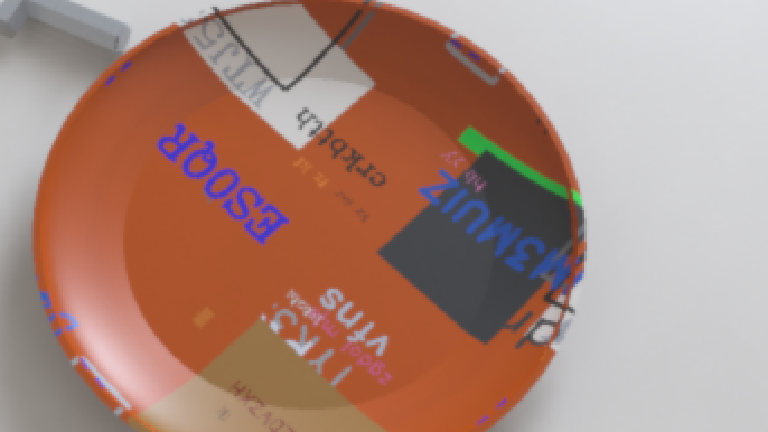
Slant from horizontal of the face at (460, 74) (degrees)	28
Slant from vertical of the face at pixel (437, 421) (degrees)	63
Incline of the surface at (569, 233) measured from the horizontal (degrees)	38
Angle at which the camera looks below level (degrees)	62
